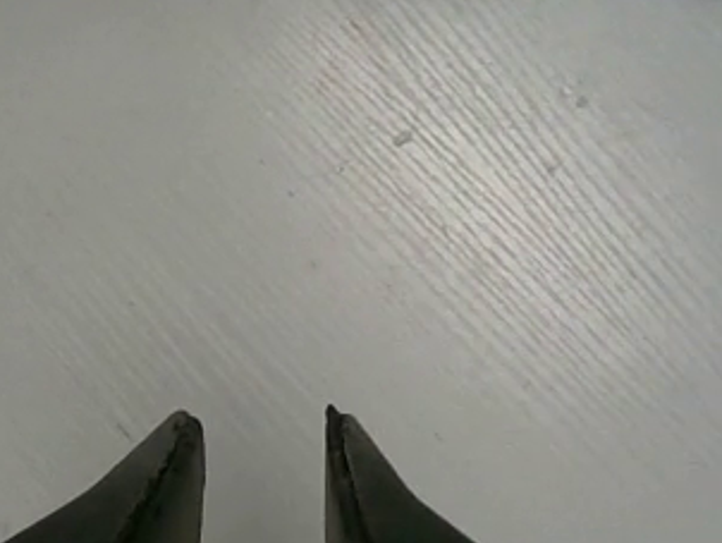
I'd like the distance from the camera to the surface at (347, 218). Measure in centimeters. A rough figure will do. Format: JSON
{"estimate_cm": 30}
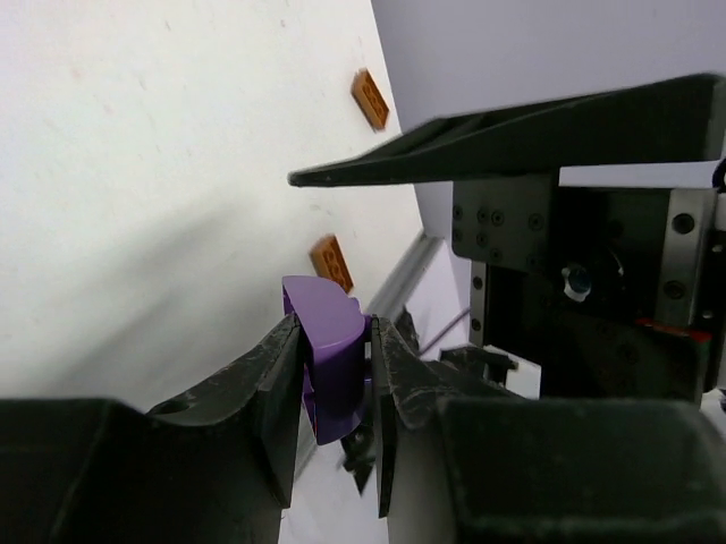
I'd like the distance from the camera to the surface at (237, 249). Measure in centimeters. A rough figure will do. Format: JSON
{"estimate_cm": 34}
